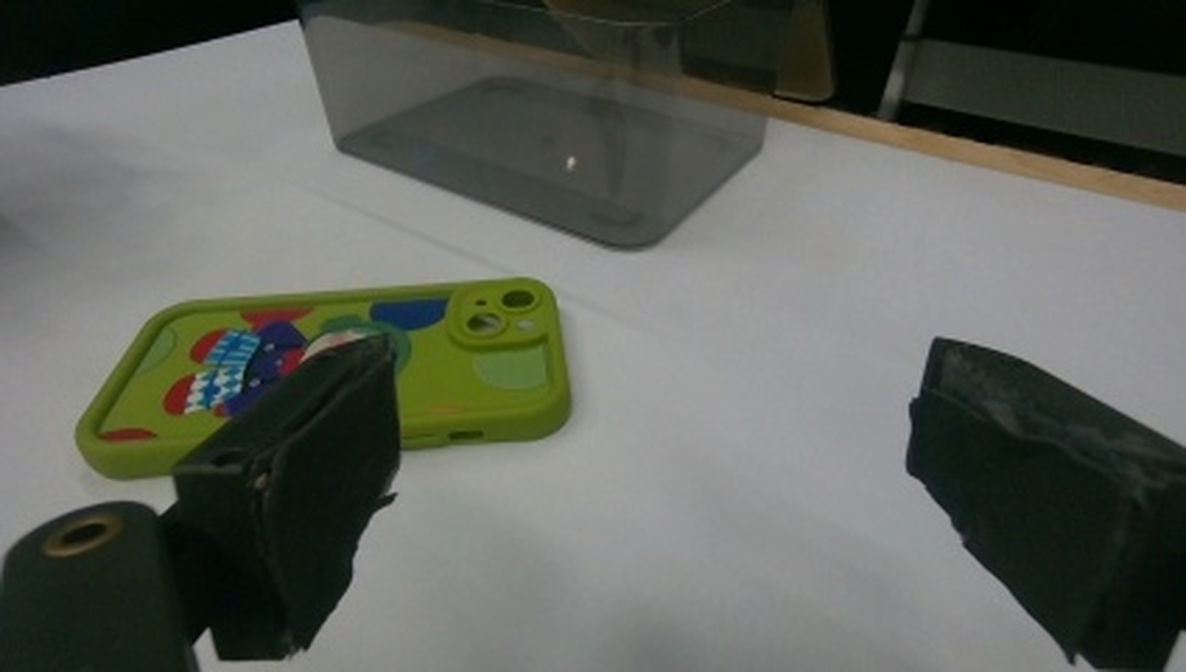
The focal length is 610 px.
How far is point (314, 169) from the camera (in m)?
0.348
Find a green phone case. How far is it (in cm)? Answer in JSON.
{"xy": [471, 331], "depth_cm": 22.0}
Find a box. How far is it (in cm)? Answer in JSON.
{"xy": [538, 105], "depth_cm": 26.3}
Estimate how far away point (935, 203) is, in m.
0.324
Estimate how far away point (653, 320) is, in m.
0.246
